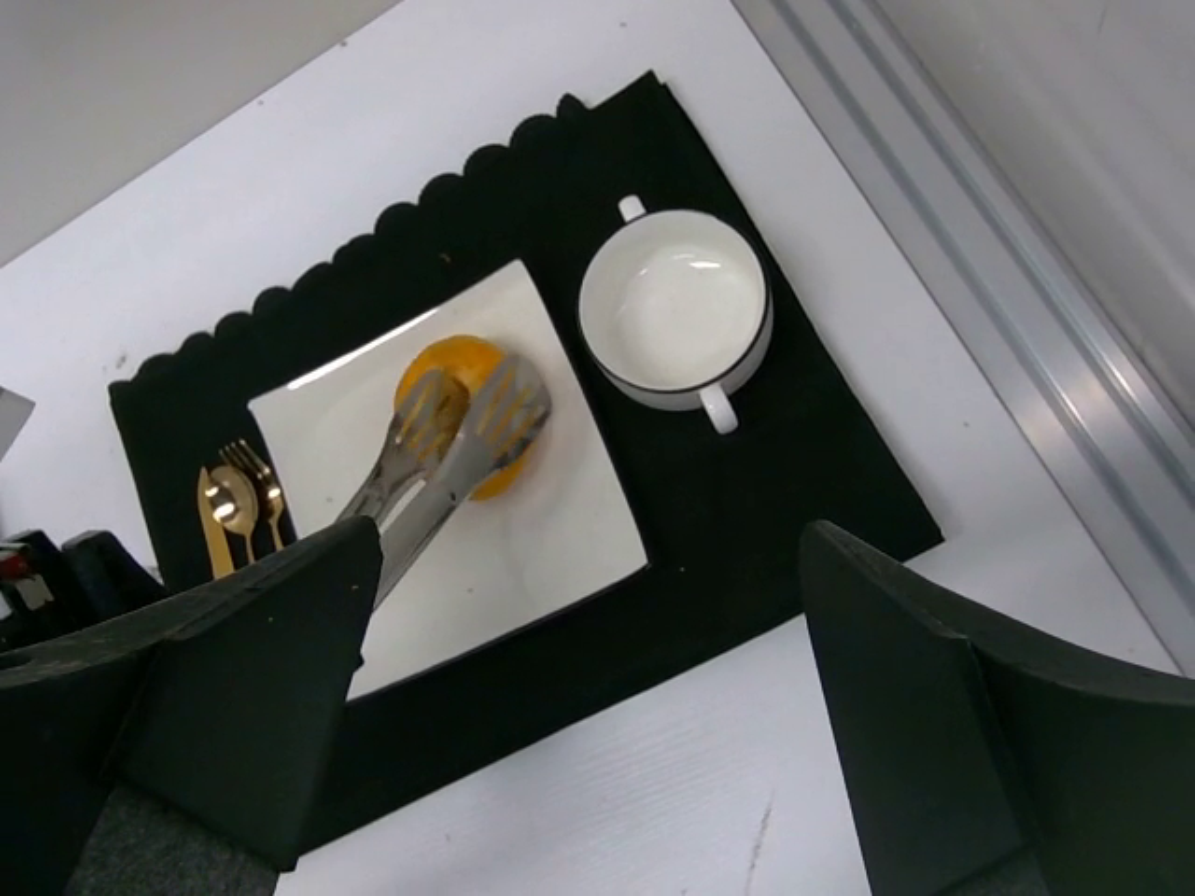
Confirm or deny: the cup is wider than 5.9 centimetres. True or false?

true

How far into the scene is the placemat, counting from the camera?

41.8 centimetres

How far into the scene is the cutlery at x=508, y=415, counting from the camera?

41.4 centimetres

